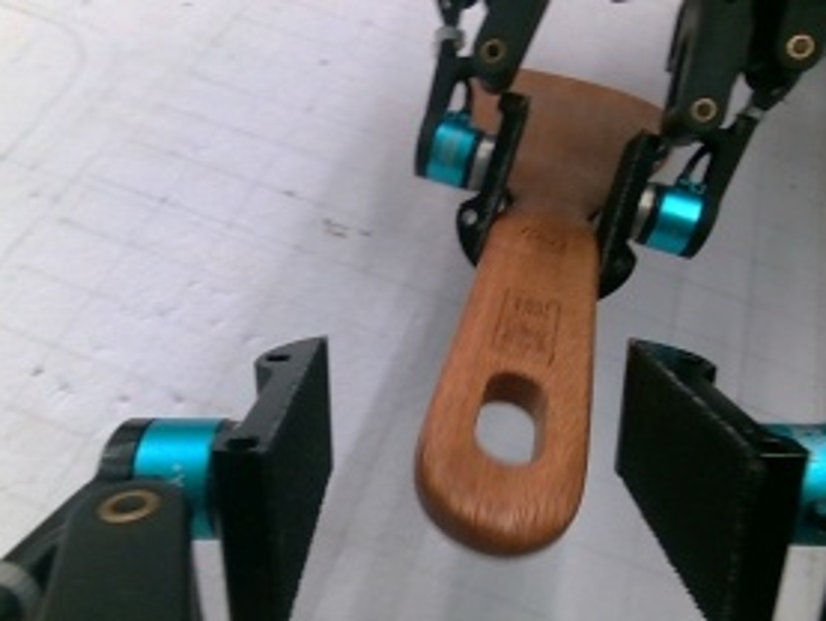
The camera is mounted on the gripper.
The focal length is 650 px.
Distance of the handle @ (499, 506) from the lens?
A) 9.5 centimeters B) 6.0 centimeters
A) 9.5 centimeters
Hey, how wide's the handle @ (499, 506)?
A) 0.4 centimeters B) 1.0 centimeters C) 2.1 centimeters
C) 2.1 centimeters
